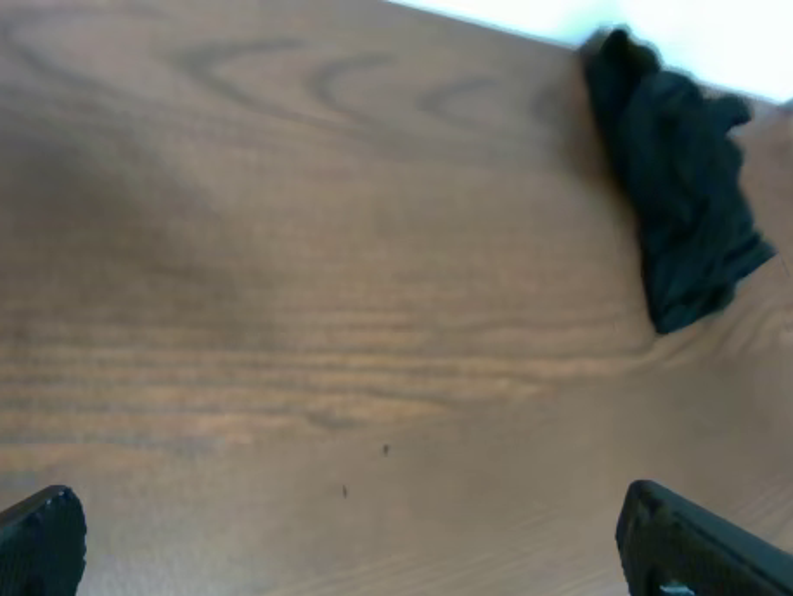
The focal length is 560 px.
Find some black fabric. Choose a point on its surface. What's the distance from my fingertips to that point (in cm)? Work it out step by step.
Where the fingertips would meet: pixel (334, 511), depth ≈ 9.5 cm
Black fabric: pixel (676, 158), depth ≈ 55.7 cm
Ahead = object depth - fingertip depth = 55.7 - 9.5 = 46.2 cm
Right of the fingertips ≈ 33.6 cm
Down from the fingertips ≈ -18.7 cm
Straight-line distance = √(ahead² + right² + down²) = √(46.2² + 33.6² + (-18.7)²) = 60.1 cm
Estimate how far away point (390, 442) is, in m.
0.353
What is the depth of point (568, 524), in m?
0.399
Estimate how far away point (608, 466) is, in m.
0.435
